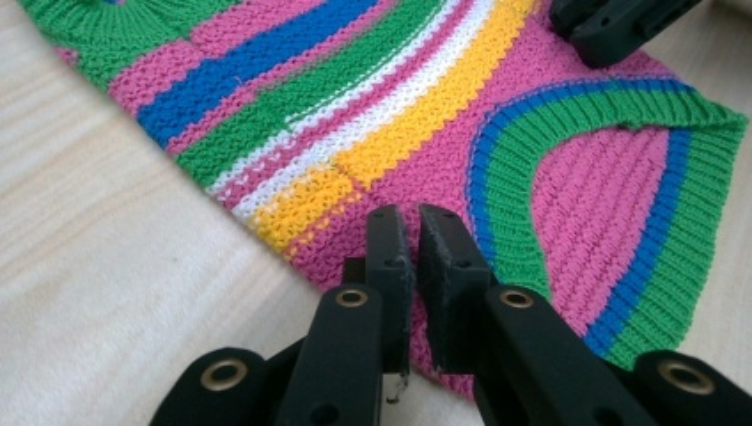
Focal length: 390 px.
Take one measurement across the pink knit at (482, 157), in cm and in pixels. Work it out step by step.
Real span ≈ 22.2 cm
Endpoints: (57, 49), (719, 218)
Apparent span = √((719 - 57)² + (218 - 49)²) = 683 px
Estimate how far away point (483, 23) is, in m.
0.153
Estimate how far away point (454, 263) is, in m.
0.074
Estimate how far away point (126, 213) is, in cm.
11.1
